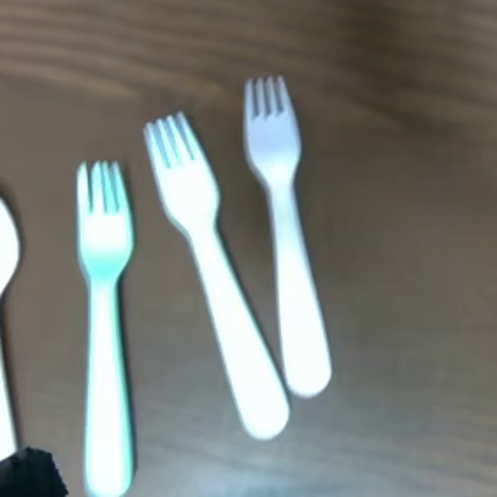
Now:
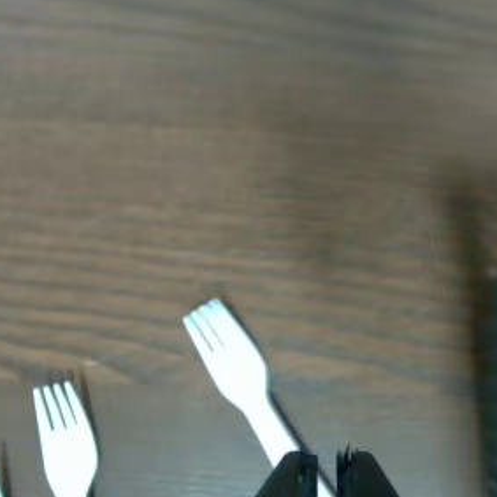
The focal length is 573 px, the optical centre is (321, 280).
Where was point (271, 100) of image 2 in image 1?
out of view
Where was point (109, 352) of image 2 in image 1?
[236, 77]
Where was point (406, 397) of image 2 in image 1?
out of view
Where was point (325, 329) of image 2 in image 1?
[455, 72]
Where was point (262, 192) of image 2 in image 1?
out of view
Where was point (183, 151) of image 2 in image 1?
out of view
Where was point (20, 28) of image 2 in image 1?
out of view
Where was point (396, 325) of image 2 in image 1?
out of view
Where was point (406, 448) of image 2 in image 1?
out of view
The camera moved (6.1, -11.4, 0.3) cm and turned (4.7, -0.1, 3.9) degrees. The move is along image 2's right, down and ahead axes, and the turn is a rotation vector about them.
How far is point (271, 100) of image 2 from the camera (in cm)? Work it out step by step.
Match in image 1: out of view, so can't triangulate
Depth ≈ 32.0 cm
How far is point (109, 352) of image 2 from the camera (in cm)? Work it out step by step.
Match in image 1: (236, 77)
Lens distortion: small
Corrected for the turn = (236, 77) rotated by (-4.7, 0.1, -3.9) degrees = (227, 135)
Shift in y = 135 − 352 = -217 px
Pixels from centre = 135 − 280 = -145 px
Depth = (focal length × move down − pixels from centre × move ahead) / shift = (573 × (-11.4) − (-145) × 0.3) / (-217) = (-6532.2 − (-43.5)) / (-217) = -6488.7 / (-217) = 29.9 cm
